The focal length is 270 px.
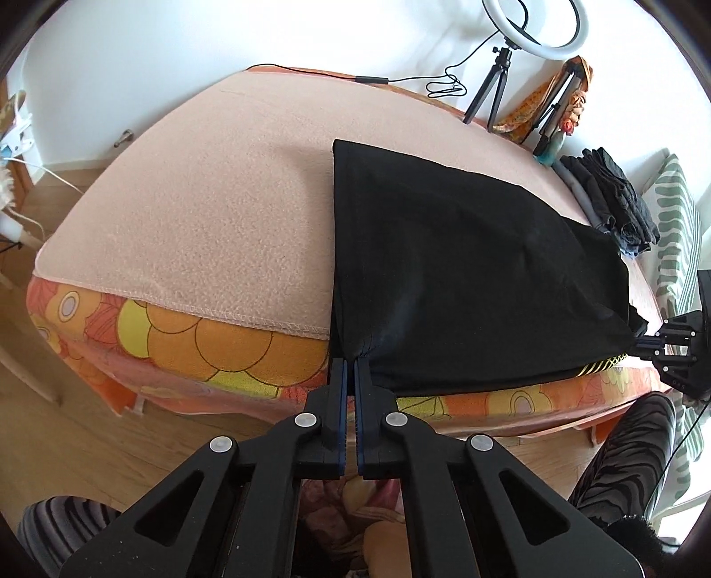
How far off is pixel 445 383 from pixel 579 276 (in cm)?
27.5

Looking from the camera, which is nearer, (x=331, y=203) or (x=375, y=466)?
(x=375, y=466)

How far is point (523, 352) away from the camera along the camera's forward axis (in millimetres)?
182

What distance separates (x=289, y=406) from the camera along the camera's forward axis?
0.13 m

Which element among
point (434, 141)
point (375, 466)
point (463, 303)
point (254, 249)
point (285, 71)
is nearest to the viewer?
point (375, 466)

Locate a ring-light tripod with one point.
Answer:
(504, 58)

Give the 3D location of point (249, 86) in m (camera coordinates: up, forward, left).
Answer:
(0.355, 0.334, 0.170)

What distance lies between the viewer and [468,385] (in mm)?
152

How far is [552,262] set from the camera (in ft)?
0.83

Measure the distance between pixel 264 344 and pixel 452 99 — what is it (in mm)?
662

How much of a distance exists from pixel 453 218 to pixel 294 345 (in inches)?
7.43

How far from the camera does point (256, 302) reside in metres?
0.15

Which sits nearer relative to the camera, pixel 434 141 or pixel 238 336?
pixel 238 336

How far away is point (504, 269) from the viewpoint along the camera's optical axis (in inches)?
8.76

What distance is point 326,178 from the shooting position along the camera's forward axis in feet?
0.74

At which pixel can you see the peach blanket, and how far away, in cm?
(213, 214), 17.7 cm

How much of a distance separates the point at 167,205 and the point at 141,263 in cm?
5.8

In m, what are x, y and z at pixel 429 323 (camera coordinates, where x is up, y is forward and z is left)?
(-0.016, 0.178, -0.052)

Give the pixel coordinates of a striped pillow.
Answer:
(675, 231)

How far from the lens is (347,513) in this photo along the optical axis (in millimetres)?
366
